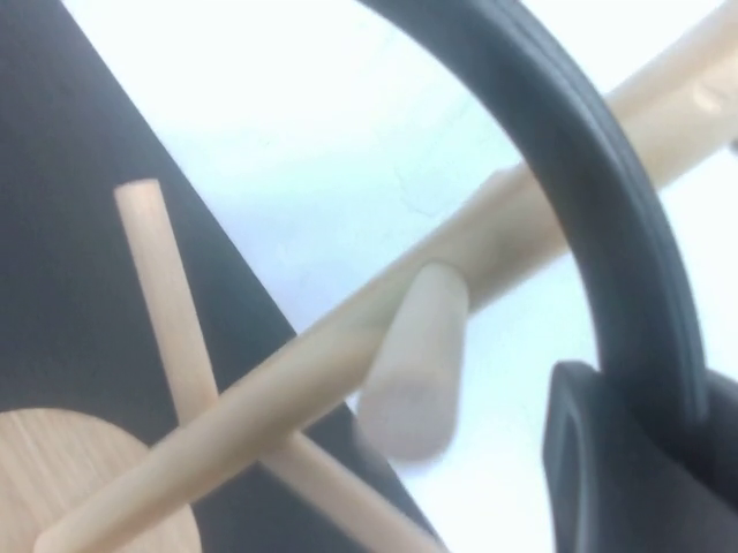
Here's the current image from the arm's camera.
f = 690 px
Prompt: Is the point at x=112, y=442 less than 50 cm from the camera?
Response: Yes

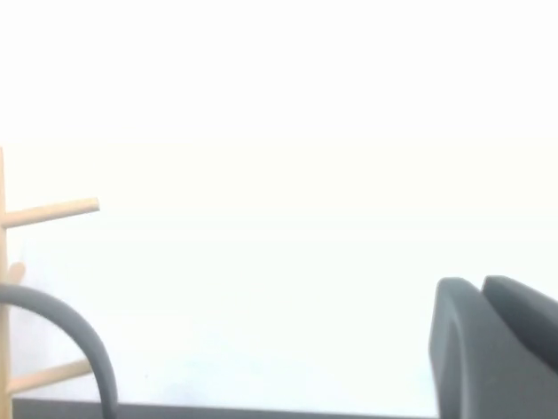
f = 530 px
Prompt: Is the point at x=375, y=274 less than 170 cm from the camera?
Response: Yes

